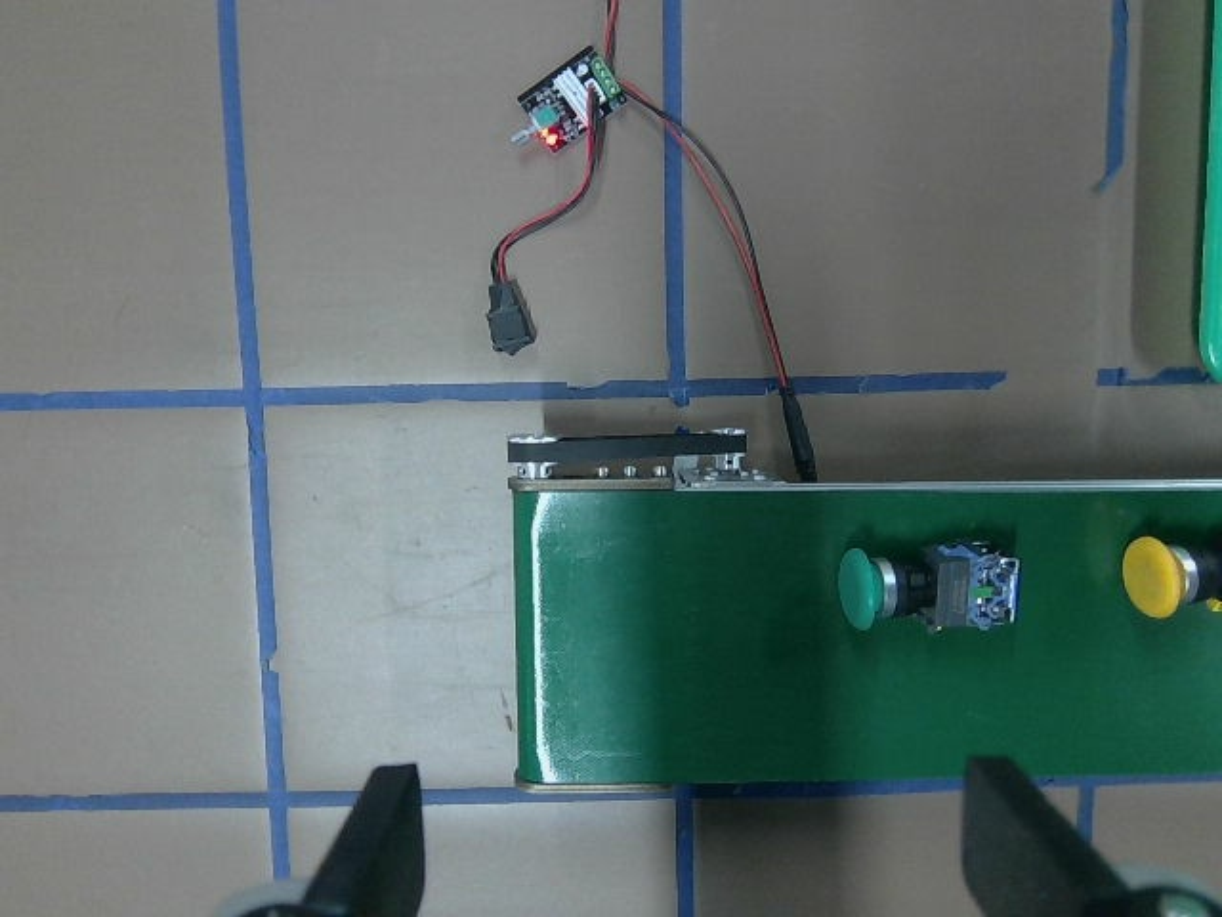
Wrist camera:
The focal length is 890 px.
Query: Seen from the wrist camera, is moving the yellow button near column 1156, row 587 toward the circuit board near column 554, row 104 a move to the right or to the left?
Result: Left.
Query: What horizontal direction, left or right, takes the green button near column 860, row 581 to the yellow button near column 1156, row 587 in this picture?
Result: Right.
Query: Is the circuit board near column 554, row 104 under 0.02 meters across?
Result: No.
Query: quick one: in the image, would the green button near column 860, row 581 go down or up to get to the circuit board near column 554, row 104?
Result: Up.
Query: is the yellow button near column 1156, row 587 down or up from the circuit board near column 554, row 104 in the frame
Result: Down.
